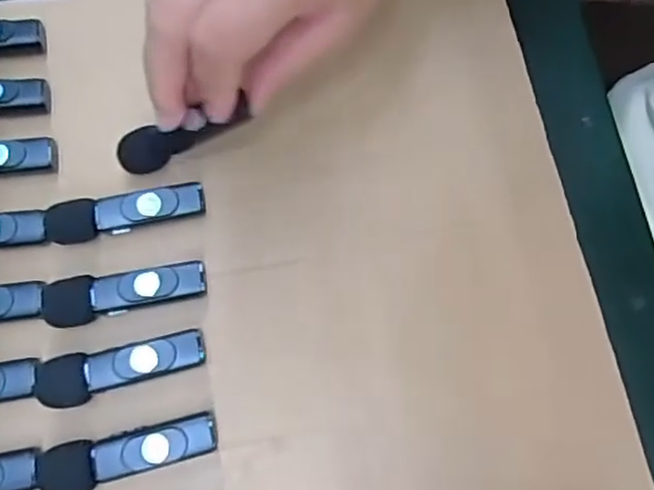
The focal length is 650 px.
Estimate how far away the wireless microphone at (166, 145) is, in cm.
28.2
